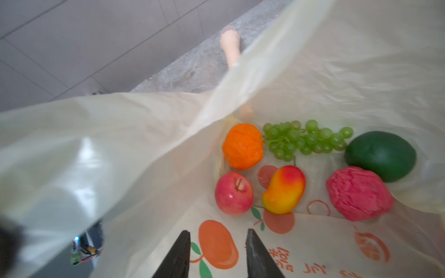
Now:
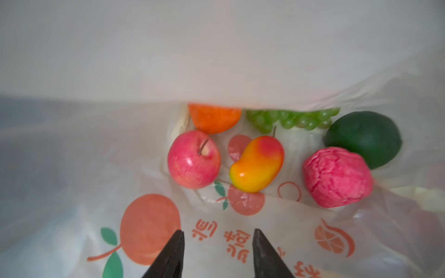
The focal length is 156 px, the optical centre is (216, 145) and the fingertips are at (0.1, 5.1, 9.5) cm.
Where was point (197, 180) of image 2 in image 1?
[238, 208]
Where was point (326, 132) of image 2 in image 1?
[344, 152]
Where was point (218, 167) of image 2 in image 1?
[252, 197]
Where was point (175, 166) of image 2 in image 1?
[222, 201]
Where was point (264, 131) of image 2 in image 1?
[287, 160]
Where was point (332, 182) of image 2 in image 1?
[351, 199]
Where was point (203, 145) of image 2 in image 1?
[238, 183]
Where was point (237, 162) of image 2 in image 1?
[266, 191]
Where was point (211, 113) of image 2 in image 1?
[240, 157]
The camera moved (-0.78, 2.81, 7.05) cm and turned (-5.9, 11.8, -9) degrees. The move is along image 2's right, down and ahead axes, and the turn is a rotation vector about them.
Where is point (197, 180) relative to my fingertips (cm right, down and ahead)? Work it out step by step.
Match in image 1: (238, 208)
Lens distortion: small, but non-square pixels can throw off triangulation
Depth ≈ 16.2 cm
Right of the camera ≈ -2.0 cm
Down from the camera ≈ 3.3 cm
Offset = (right, down, depth) - fingertips = (-2.0, 3.3, 16.2) - (0.1, 5.1, 9.5) = (-2.1, -1.8, 6.7) cm
Between the fingers? no
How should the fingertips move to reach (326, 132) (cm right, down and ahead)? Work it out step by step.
Match in image 1: (344, 152)
Lens distortion: small
Corrected for the turn = (344, 152) rotated by (5.9, -11.8, 9) degrees = (296, 151)
Parallax in x = 296 - 326 = -30 px
Pixels from centre = 296 - 216 = 80 px
Depth = (focal length · move right - pixels from centre · move ahead) / parallax = (156 · (-0.78) - 80 · 7.05) / (-30) = (-121.68 - 564) / (-30) = -685.68 / (-30) = 22.9 cm
Right of the camera = (x - centre x) · depth / focal length = (326 - 216) · 22.9 / 156 = 16.1 cm
Down from the camera = (y - centre y) · depth / focal length = (132 - 145) · 22.9 / 156 = -1.9 cm
Offset = (right, down, depth) - fingertips = (16.1, -1.9, 22.9) - (0.1, 5.1, 9.5) = (16.0, -7.0, 13.4) cm
Between the fingers? no
